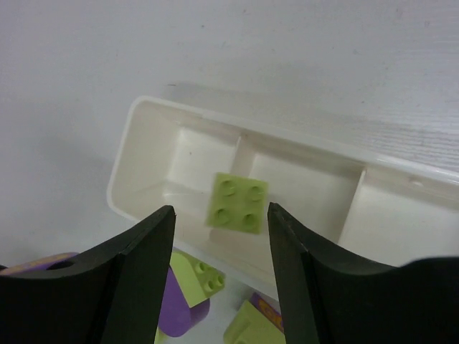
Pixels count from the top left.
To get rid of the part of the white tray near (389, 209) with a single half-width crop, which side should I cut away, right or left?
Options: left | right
right

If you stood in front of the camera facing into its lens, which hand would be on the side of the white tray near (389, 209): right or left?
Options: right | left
left

